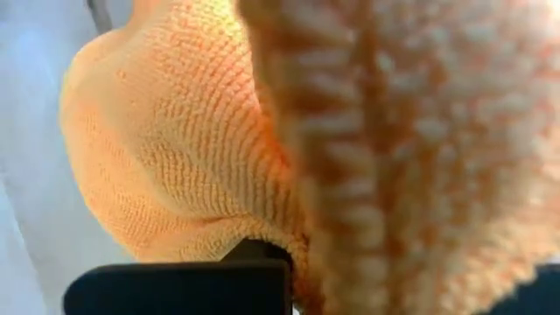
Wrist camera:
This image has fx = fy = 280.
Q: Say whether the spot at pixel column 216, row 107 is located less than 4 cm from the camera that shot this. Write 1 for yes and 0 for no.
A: 0
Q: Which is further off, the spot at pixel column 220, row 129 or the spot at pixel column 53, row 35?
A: The spot at pixel column 53, row 35 is farther.
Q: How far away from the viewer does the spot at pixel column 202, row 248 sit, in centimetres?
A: Maybe 8.1 cm.
